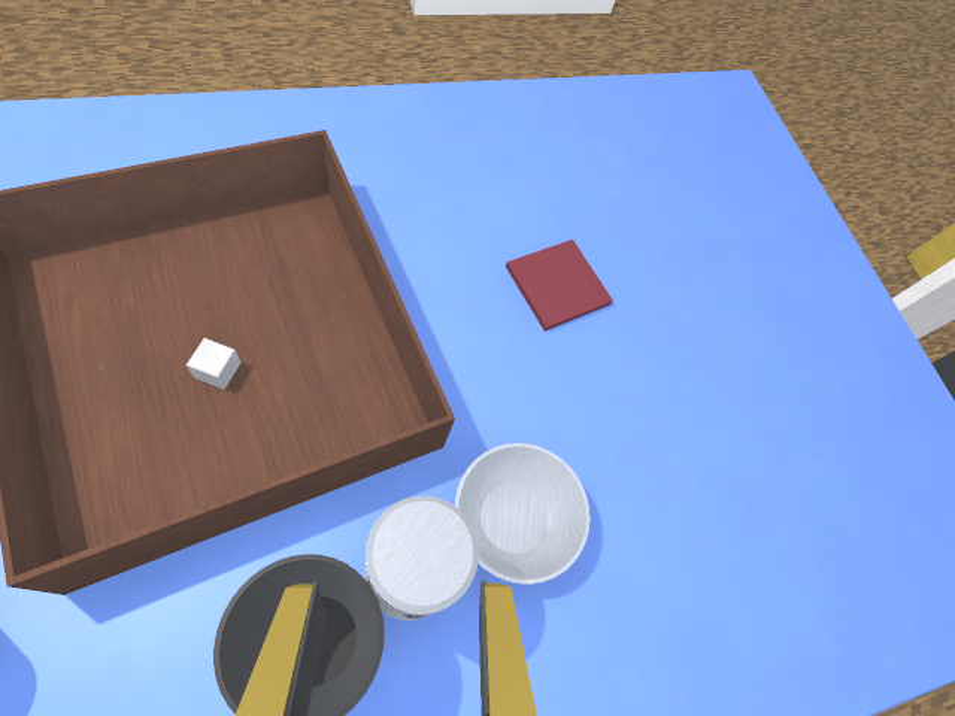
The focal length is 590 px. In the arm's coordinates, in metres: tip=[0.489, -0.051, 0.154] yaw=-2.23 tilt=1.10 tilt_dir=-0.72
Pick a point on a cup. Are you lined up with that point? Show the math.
Cup: pixel (342, 634)
Where the gripper would land if lowered straight down: (377, 625)
Offset right in the image ~ -0.022 m
Offset up in the image ~ -0.004 m
Image right, in the arm's axes = (cos(yaw), sin(yaw)) = (cos(-2.23), sin(-2.23)) = (-0.612, -0.790)
Image up, in the arm's axes = (-sin(yaw), cos(yaw)) = (0.790, -0.612)
Move = offset right * image right + offset up * image up = -0.022 * (-0.612, -0.790) + (-0.004) * (0.790, -0.612) = (0.010, 0.020) m
New position = tip + move = (0.489, -0.051) + (0.010, 0.020) = (0.499, -0.031) m
Length of the move = sqrt(0.010**2 + 0.020**2) = 0.022 m
Lined up (within 0.02 m)? 0.022 >= 0.02, so no
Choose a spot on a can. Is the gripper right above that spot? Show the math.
Can: pixel (420, 557)
Where the gripper would land if lowered straight down: (377, 625)
Offset right in the image ~ 0.021 m
Offset up in the image ~ 0.035 m
Image right, in the arm's axes = (cos(yaw), sin(yaw)) = (cos(-2.23), sin(-2.23)) = (-0.612, -0.790)
Image up, in the arm's axes = (-sin(yaw), cos(yaw)) = (0.790, -0.612)
Move = offset right * image right + offset up * image up = 0.021 * (-0.612, -0.790) + 0.035 * (0.790, -0.612) = (0.015, -0.038) m
New position = tip + move = (0.489, -0.051) + (0.015, -0.038) = (0.504, -0.089) m
Length of the move = sqrt(0.015**2 + (-0.038)**2) = 0.041 m
Lined up (within 0.02 m)? 0.041 >= 0.02, so no
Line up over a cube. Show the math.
Cube: pixel (214, 363)
Where the gripper would land if lowered straight down: (377, 625)
Offset right in the image ~ -0.139 m
Offset up in the image ~ 0.189 m
Image right, in the arm's axes = (cos(yaw), sin(yaw)) = (cos(-2.23), sin(-2.23)) = (-0.612, -0.790)
Image up, in the arm's axes = (-sin(yaw), cos(yaw)) = (0.790, -0.612)
Move = offset right * image right + offset up * image up = -0.139 * (-0.612, -0.790) + 0.189 * (0.790, -0.612) = (0.234, -0.006) m
New position = tip + move = (0.489, -0.051) + (0.234, -0.006) = (0.723, -0.057) m
Length of the move = sqrt(0.234**2 + (-0.006)**2) = 0.234 m
Lined up before the move (within 0.02 m)? 0.234 >= 0.02, so no
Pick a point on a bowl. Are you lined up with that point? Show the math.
Bowl: pixel (524, 512)
Where the gripper would land if lowered straight down: (377, 625)
Offset right in the image ~ 0.114 m
Offset up in the image ~ 0.086 m
Image right, in the arm's axes = (cos(yaw), sin(yaw)) = (cos(-2.23), sin(-2.23)) = (-0.612, -0.790)
Image up, in the arm's axes = (-sin(yaw), cos(yaw)) = (0.790, -0.612)
Move = offset right * image right + offset up * image up = 0.114 * (-0.612, -0.790) + 0.086 * (0.790, -0.612) = (-0.002, -0.143) m
New position = tip + move = (0.489, -0.051) + (-0.002, -0.143) = (0.487, -0.194) m
Length of the move = sqrt((-0.002)**2 + (-0.143)**2) = 0.143 m
Lined up (within 0.02 m)? 0.143 >= 0.02, so no
